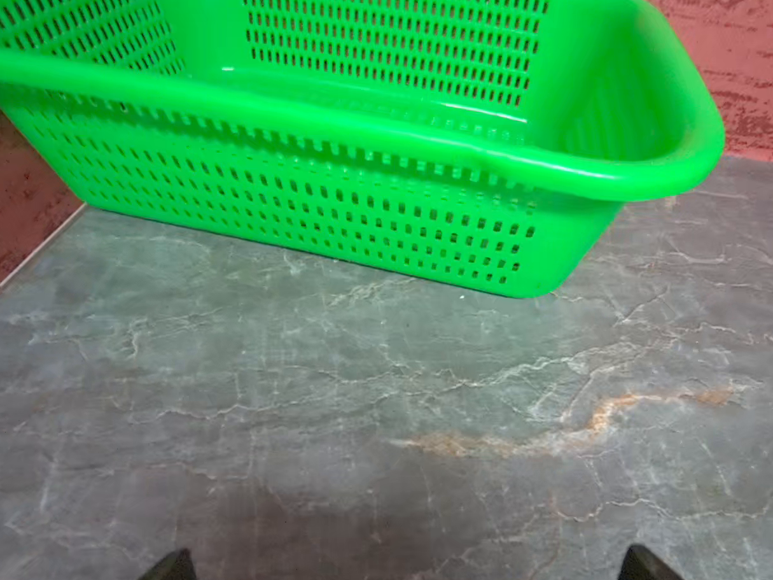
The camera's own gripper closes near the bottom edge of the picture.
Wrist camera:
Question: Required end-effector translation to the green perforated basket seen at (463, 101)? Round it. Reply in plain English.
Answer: Looks like 0.05 m to the right, 0.08 m up and 0.34 m forward.

